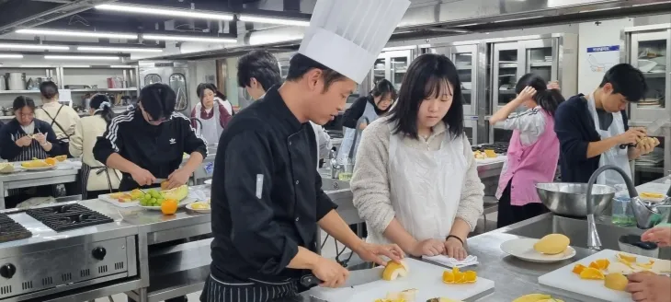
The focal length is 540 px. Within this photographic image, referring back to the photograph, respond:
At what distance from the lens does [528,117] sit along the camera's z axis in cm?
339

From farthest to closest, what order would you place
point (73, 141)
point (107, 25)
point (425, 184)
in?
point (107, 25) → point (73, 141) → point (425, 184)

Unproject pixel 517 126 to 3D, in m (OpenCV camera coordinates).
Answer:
(1.15, -0.15, 3.42)

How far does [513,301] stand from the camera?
4.55 feet

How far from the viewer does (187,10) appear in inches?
198

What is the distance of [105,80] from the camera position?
11.5 m

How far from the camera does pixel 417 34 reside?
721 centimetres

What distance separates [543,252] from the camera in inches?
69.7

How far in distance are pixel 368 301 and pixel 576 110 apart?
200cm

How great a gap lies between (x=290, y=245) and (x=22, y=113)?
4950 millimetres

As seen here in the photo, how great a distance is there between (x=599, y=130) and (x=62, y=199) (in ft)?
14.7

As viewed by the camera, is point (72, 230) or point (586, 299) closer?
point (586, 299)

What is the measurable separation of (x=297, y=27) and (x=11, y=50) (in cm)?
542

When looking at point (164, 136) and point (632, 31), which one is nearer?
point (164, 136)

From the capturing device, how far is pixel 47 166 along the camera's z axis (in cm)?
492

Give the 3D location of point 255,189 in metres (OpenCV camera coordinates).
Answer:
(-0.20, 0.09, 1.33)

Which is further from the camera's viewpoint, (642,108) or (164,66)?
(164,66)

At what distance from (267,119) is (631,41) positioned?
5199 millimetres

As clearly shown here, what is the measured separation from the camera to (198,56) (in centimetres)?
1071

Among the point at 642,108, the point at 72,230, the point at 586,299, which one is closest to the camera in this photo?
the point at 586,299

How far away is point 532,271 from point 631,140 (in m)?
1.42

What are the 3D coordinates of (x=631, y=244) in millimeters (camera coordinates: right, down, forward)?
(1081, 341, 1977)

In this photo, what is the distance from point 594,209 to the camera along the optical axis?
88.5 inches
